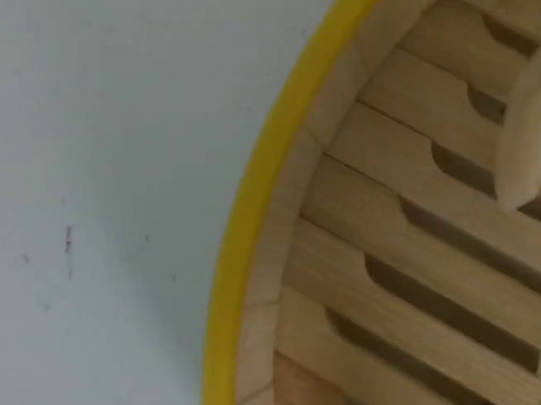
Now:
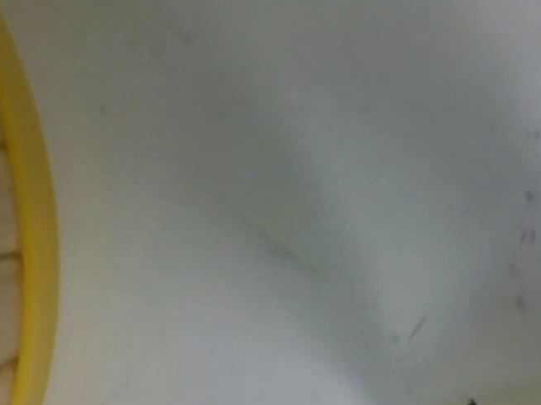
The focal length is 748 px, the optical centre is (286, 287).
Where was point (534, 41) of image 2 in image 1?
out of view
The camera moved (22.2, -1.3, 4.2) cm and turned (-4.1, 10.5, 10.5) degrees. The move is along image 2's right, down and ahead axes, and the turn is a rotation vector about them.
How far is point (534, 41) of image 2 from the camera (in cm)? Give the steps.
Match in image 1: out of view, so can't triangulate
Estimated depth ≈ 11.9 cm
